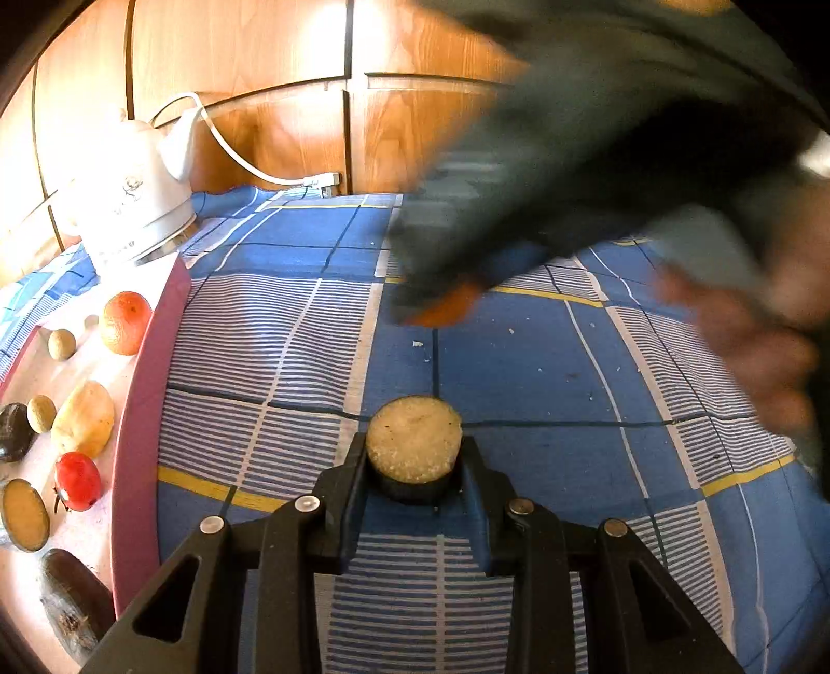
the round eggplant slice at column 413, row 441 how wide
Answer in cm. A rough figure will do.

3

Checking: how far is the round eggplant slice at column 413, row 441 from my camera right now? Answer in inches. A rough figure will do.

4

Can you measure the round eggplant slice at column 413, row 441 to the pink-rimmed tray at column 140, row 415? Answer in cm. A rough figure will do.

12

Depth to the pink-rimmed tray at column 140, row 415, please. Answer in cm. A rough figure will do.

10

